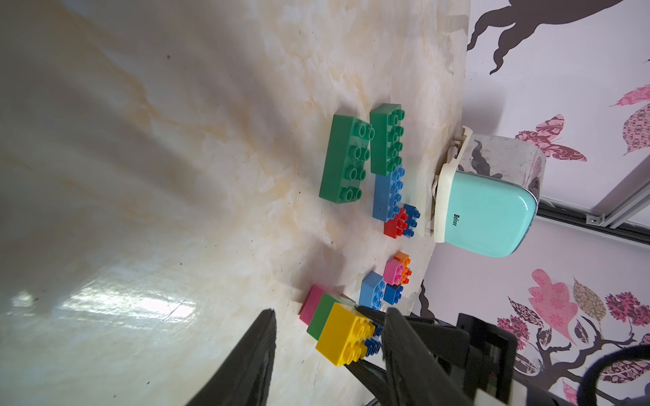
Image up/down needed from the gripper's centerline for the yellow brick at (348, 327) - down
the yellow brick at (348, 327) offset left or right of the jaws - right by 0.015 metres
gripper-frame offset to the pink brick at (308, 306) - left by 0.017 metres, down by 0.090 metres, forward by 0.079 metres
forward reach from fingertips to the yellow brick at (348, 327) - 0.038 metres
